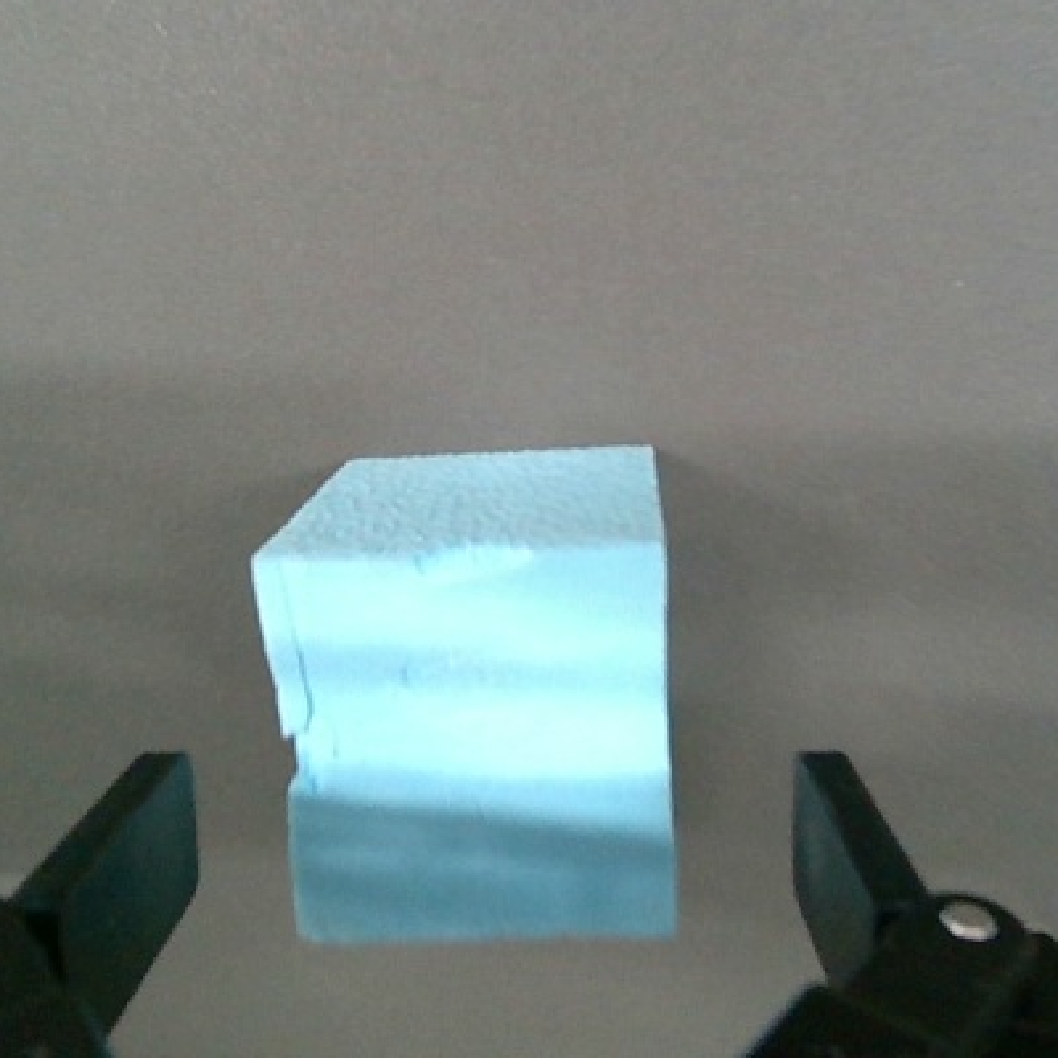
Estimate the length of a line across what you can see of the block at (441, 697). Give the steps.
Real span ≈ 5.3 cm
Edges: (278, 703), (664, 690)
Apparent span = √((664 − 278)² + (703 − 690)²) = 386 px
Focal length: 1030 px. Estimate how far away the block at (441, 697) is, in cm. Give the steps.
Depth = focal length × real span / apparent span = 1030 × 5.3 / 386 = 14.1 cm
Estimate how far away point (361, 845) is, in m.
0.142
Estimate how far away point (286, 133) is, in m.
0.183
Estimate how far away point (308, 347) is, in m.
0.191
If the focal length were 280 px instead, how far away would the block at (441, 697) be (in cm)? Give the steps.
Depth = focal length × real span / apparent span = 280 × 5.3 / 386 = 3.8 cm
